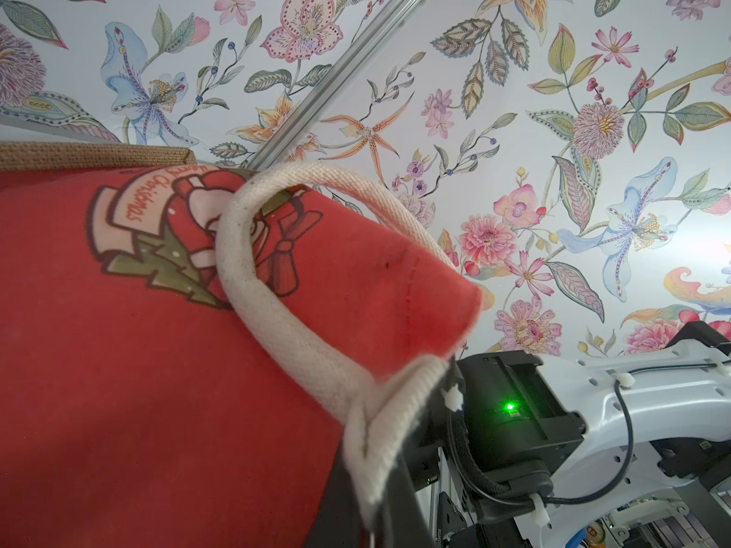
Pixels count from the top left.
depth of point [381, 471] Roughly 7.2 centimetres.
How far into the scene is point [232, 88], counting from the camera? Roughly 56.6 centimetres.
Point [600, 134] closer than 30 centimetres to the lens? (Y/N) N.
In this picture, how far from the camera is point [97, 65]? It's 39.5 centimetres away.
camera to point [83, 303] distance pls I'd say 10.1 centimetres.
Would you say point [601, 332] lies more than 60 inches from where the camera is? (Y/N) N.
